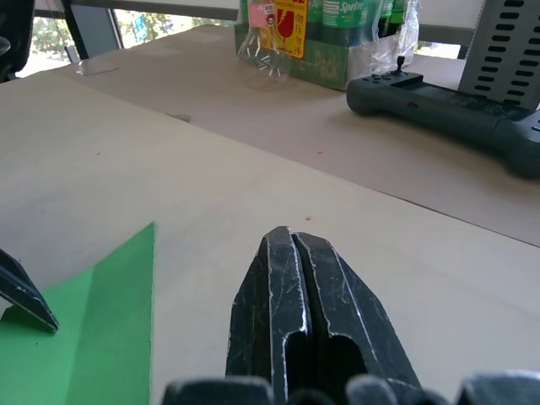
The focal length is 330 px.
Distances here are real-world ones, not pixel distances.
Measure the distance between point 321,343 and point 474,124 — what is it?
28.8 cm

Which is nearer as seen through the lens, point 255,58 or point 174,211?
point 174,211

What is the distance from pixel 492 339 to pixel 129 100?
0.410 metres

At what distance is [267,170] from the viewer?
26.9cm

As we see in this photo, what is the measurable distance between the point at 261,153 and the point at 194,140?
7.0cm

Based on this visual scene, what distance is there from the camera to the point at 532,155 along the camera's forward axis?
0.792ft

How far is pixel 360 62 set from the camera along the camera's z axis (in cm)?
39.3

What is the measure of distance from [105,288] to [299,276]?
0.538ft

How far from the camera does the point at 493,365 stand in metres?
0.146

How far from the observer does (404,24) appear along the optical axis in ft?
1.301

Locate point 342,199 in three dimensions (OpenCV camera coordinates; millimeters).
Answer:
(52, 0, 238)

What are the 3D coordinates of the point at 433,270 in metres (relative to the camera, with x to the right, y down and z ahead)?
(0.093, 0.040, 0.187)

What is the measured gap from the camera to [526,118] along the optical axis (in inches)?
10.58

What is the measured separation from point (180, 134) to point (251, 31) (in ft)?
0.628

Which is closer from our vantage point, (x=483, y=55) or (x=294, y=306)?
(x=294, y=306)

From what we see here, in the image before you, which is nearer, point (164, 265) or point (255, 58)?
point (164, 265)

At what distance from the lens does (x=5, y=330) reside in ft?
0.569

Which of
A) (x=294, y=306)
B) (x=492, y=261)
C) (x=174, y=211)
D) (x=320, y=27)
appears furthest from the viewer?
(x=320, y=27)

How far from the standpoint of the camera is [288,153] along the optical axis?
288 millimetres

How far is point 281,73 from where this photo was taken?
0.437 metres

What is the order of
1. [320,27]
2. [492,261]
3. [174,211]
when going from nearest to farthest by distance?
1. [492,261]
2. [174,211]
3. [320,27]

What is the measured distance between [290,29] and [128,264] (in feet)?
1.096

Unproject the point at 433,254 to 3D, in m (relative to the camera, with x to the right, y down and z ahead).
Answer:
(0.098, 0.033, 0.196)
